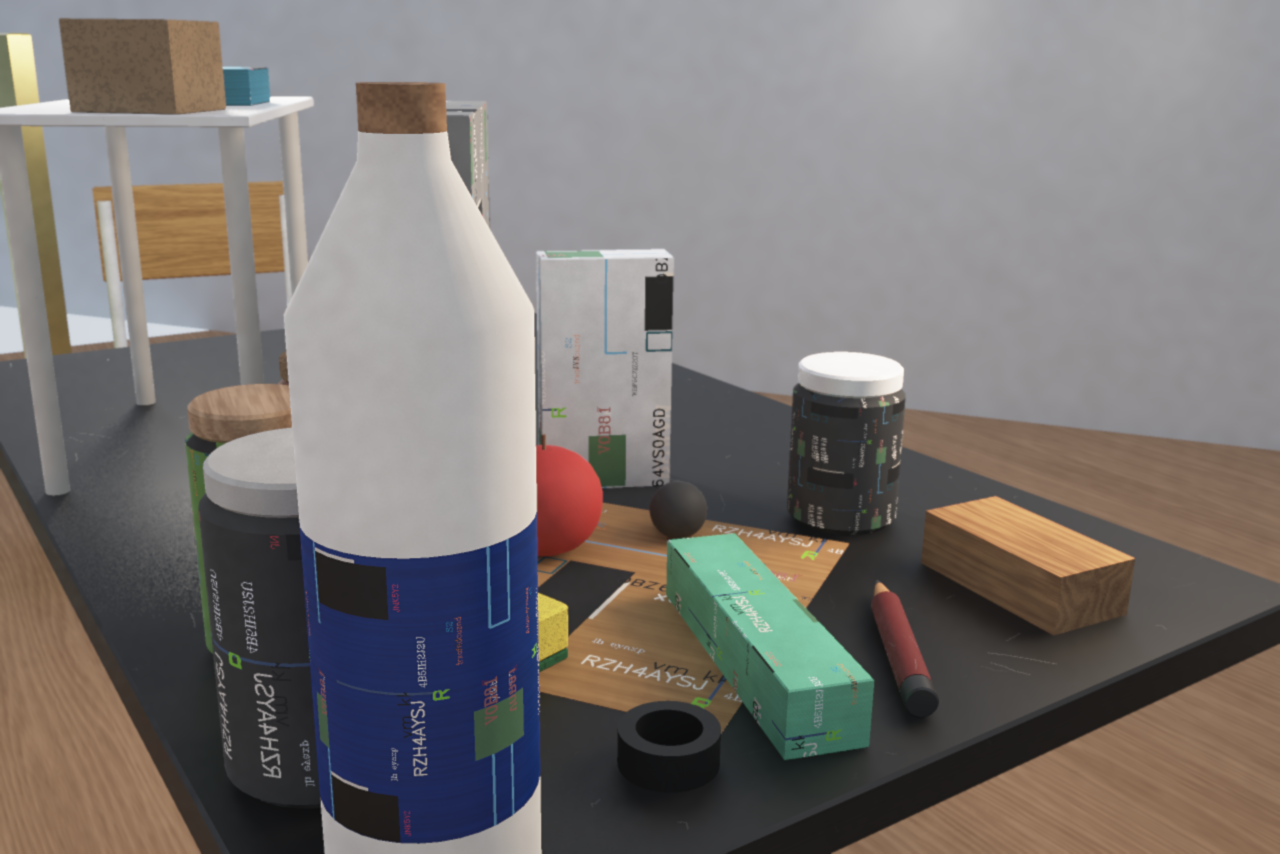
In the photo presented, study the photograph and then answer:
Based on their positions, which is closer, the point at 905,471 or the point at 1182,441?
the point at 905,471

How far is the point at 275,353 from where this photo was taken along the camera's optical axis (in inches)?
52.15

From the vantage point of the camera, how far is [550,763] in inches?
22.58

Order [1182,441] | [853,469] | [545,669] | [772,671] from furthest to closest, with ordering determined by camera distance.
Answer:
[1182,441] > [853,469] > [545,669] > [772,671]

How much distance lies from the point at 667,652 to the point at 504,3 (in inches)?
153.83

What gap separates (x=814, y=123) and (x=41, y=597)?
8.705 feet

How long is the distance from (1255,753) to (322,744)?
2067mm

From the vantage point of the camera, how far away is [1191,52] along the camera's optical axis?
137.71 inches

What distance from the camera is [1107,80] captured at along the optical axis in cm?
359.7

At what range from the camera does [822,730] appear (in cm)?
57.8

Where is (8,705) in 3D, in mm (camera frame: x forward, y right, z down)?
(2194, -1142, 504)

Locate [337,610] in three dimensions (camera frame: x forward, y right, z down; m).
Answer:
(0.430, -0.107, 0.065)

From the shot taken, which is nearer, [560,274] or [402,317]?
[402,317]

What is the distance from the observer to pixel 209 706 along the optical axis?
0.62 metres

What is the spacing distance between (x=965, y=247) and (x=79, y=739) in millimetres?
2907

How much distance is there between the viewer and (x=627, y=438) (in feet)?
3.02

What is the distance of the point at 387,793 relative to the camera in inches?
17.54

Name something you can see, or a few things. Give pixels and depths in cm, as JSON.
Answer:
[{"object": "ball", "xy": [678, 509], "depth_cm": 81.5}, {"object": "box", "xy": [770, 648], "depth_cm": 60.6}]
